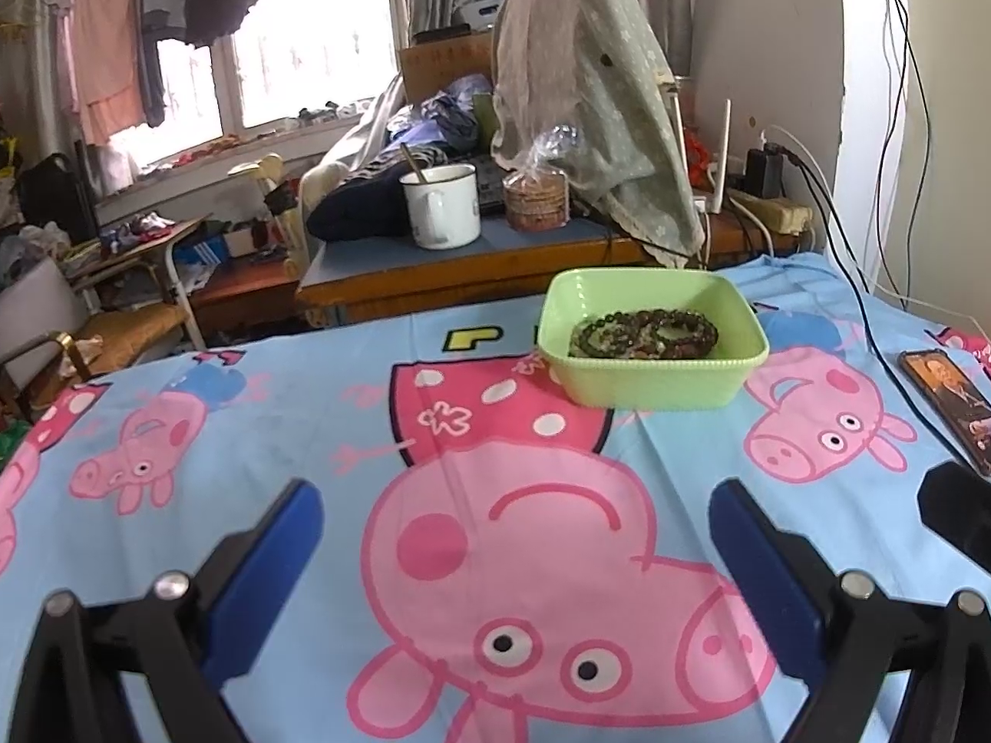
Measured across, the white mug comes to 8.3 cm.
Measured from the camera, the farther of the white mug and the light green plastic bin is the white mug.
Along the camera's viewing axis, the blue cartoon-pig bedsheet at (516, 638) is 20.9 cm out.
